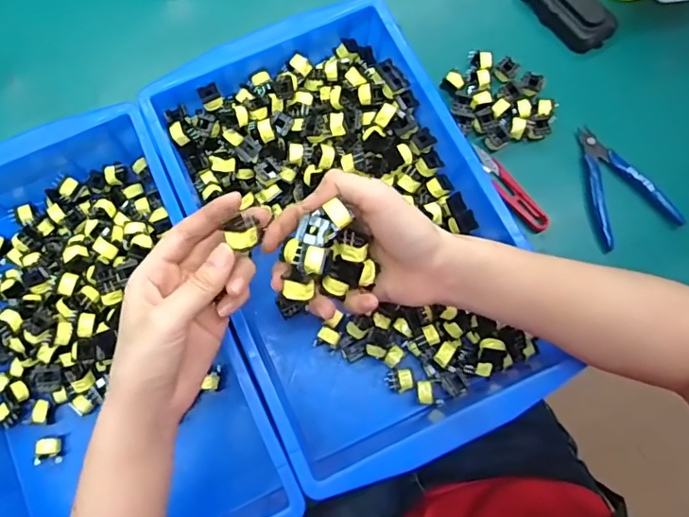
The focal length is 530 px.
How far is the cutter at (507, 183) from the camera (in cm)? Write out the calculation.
Opposite edges: (473, 146), (546, 229)
Real size across the line of sight ≈ 10.7 cm
Size in pixels = √((546 - 473)² + (229 - 146)²) = 111 px
Depth = focal length · real size / size in pixels = 530 · 10.7 / 111 = 51.1 cm
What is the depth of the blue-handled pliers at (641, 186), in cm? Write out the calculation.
Opposite edges: (576, 134), (614, 241)
Real size across the line of sight ≈ 10.9 cm
Size in pixels = √((614 - 576)² + (241 - 134)²) = 114 px
Depth = focal length · real size / size in pixels = 530 · 10.9 / 114 = 50.7 cm
